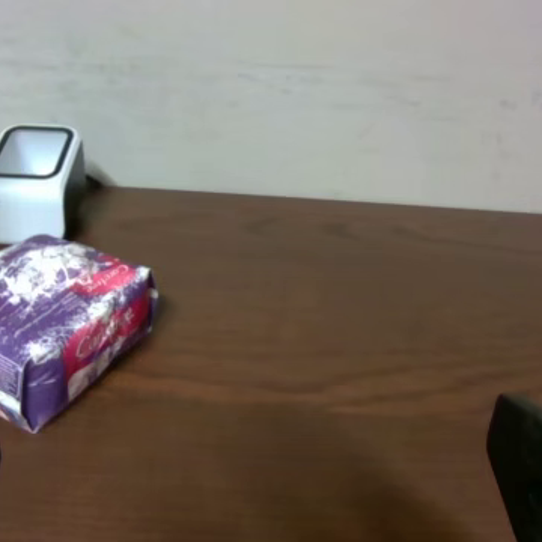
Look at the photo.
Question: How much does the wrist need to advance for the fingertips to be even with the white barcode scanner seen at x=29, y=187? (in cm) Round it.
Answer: roughly 37 centimetres

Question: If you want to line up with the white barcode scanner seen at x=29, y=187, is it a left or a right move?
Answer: left

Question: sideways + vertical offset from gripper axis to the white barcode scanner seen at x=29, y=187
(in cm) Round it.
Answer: left: 19 centimetres / down: 5 centimetres

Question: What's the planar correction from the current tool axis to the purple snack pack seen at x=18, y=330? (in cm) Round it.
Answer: left: 13 centimetres / down: 8 centimetres

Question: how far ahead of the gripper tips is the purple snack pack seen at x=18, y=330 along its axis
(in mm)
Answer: roughly 169 millimetres

